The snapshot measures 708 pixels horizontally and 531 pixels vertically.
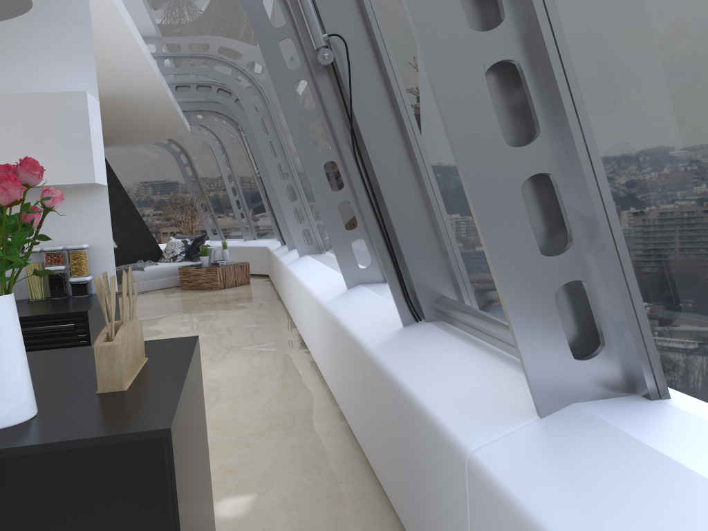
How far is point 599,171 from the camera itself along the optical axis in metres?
1.50

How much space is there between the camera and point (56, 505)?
1553 mm

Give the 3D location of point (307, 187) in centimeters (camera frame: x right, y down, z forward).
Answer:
(-54, -89, 704)

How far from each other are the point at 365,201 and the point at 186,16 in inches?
164

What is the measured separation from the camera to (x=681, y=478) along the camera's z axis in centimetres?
120

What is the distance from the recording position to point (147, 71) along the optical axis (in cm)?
666

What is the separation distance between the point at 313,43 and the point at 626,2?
1.67 metres

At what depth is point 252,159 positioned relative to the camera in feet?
34.5

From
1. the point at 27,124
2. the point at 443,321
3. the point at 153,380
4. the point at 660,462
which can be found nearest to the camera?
the point at 660,462

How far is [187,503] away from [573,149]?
1.28m

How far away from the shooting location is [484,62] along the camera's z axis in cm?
152

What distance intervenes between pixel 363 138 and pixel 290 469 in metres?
1.67

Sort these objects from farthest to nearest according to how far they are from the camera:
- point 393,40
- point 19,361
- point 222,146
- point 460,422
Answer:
1. point 222,146
2. point 393,40
3. point 460,422
4. point 19,361

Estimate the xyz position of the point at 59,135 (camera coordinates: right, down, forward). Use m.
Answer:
(-1.64, -0.72, 3.43)

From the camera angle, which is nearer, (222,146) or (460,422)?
(460,422)

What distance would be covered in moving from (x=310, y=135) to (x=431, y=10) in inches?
114

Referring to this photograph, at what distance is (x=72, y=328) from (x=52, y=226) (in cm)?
101

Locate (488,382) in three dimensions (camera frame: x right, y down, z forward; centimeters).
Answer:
(43, 37, 197)

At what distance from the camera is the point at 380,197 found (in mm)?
2875

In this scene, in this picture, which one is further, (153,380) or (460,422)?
(460,422)

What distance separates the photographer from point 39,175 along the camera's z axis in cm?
133

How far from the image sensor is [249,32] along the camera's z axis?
19.3 feet
